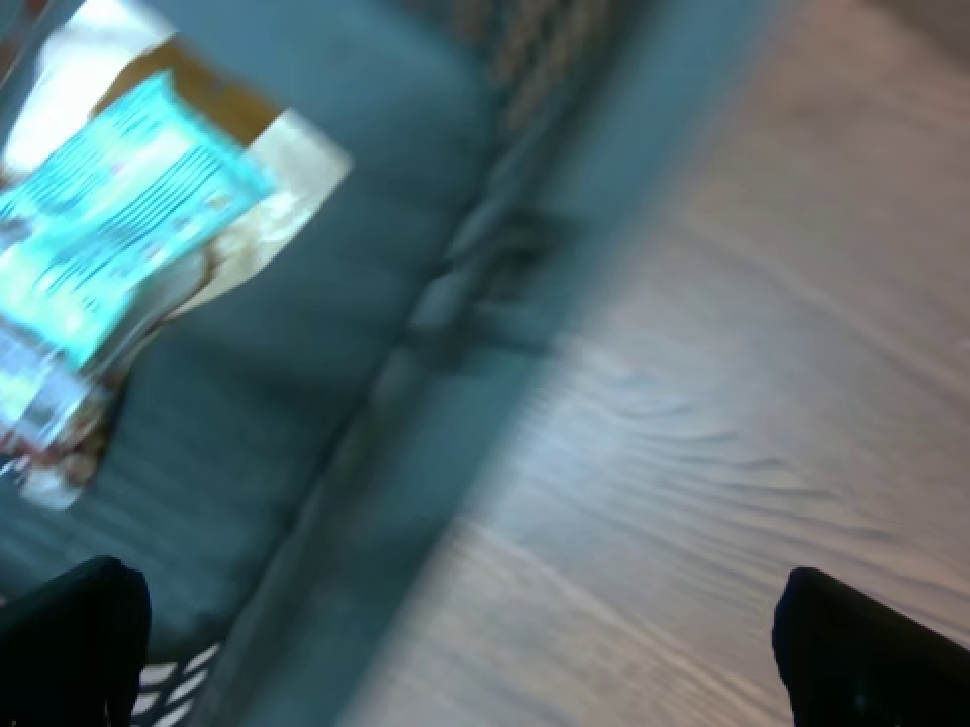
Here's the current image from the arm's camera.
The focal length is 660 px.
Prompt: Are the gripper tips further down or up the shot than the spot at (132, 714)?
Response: Up

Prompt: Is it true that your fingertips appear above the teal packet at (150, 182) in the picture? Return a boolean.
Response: False

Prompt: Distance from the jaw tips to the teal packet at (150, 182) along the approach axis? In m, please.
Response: 0.246

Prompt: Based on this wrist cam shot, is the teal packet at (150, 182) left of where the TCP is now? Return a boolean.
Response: True

